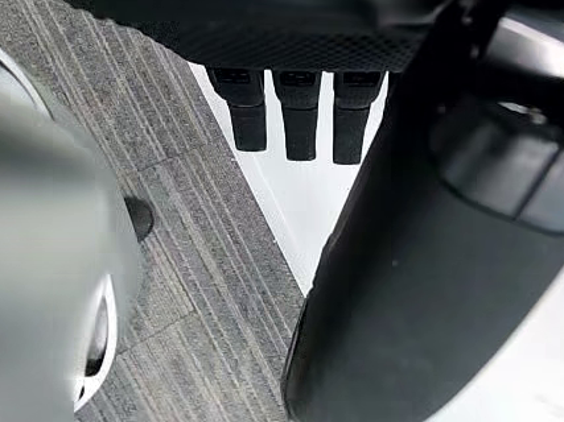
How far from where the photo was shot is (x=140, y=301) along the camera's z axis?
588 millimetres

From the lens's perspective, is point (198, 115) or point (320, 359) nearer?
point (320, 359)

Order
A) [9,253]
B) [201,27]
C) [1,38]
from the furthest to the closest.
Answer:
[1,38] → [9,253] → [201,27]

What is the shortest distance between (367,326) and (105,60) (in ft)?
2.092

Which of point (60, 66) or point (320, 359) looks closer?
point (320, 359)

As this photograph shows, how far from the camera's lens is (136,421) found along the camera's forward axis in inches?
22.99

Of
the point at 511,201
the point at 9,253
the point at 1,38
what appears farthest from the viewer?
the point at 1,38

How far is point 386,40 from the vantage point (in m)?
0.068

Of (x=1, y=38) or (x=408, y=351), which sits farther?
(x=1, y=38)

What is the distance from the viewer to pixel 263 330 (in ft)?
2.067

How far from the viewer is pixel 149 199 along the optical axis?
1.958 feet

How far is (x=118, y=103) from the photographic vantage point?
1.943 ft

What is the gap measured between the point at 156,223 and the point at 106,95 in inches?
7.79

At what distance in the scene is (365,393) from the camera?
0.238 ft

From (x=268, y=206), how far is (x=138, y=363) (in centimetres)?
28.2

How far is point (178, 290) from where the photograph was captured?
1.974 feet

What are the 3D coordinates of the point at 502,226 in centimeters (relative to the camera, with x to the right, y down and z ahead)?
(2.8, 0.2, 4.7)

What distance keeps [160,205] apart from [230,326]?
210 mm

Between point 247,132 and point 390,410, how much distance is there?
0.113m

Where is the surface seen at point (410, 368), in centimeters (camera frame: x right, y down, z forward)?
(2.2, 2.7, 6.7)

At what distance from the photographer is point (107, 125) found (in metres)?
0.587

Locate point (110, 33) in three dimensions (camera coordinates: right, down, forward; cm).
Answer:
(-25.0, -26.2, 59.3)

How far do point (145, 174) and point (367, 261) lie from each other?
582 millimetres
